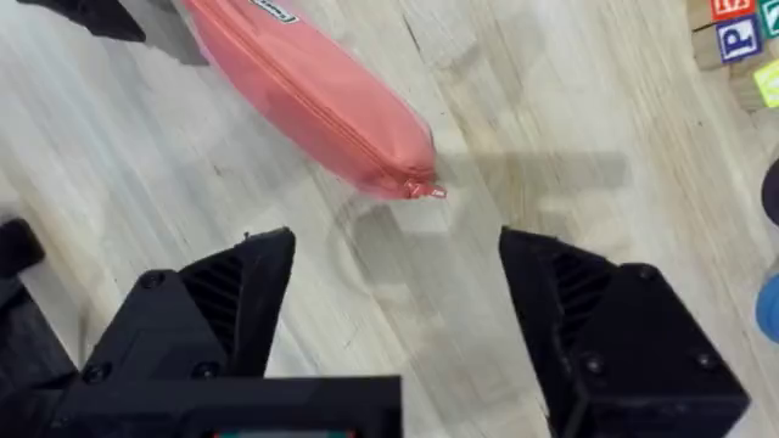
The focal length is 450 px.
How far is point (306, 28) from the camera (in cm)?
34.1
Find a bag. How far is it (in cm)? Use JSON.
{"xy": [312, 90], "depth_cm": 30.7}
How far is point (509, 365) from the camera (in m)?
0.416
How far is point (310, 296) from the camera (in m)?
0.421
